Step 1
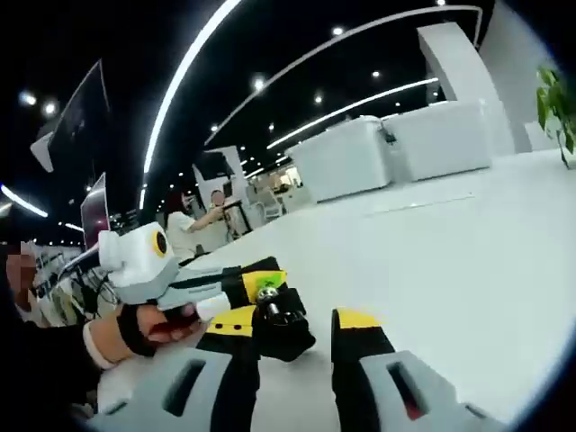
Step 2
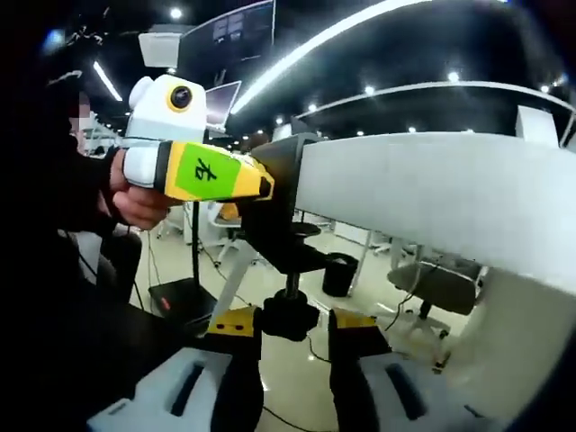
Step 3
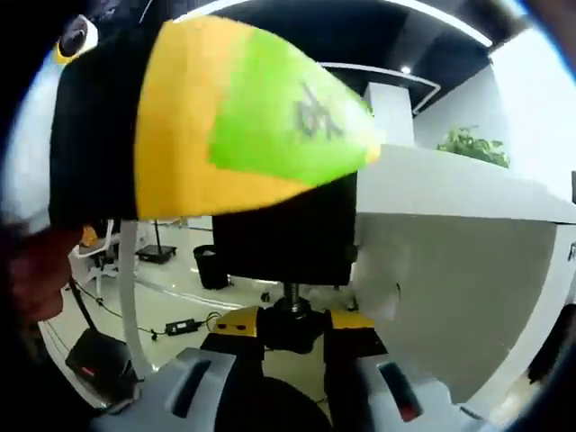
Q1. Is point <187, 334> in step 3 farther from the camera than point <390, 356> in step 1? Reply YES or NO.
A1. YES

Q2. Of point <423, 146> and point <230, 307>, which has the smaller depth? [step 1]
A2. Point <230, 307>

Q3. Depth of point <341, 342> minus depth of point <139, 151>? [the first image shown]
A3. -255.3 cm

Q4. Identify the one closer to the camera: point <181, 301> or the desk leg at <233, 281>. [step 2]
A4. The desk leg at <233, 281>

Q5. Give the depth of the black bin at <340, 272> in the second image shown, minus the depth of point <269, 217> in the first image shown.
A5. -204.9 cm

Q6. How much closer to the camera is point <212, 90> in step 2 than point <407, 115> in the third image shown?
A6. 184.4 cm

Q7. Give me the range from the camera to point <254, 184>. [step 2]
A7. 7.4 cm

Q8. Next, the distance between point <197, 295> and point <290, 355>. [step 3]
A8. 80.1 cm

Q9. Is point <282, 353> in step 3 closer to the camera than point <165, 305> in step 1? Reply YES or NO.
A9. NO

